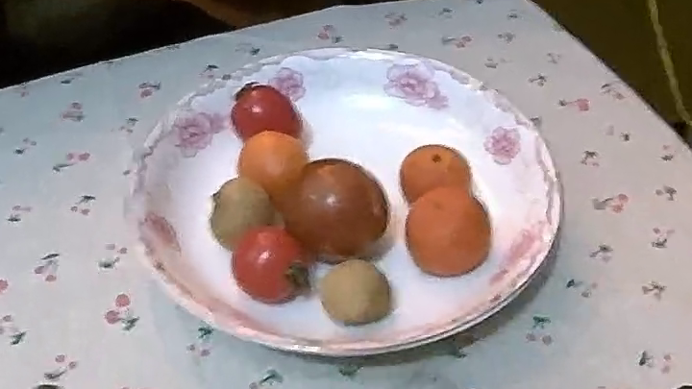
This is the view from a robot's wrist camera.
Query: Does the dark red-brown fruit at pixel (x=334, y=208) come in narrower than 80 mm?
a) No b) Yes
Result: b) Yes
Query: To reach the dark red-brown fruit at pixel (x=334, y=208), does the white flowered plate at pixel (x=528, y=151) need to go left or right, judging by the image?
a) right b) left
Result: b) left
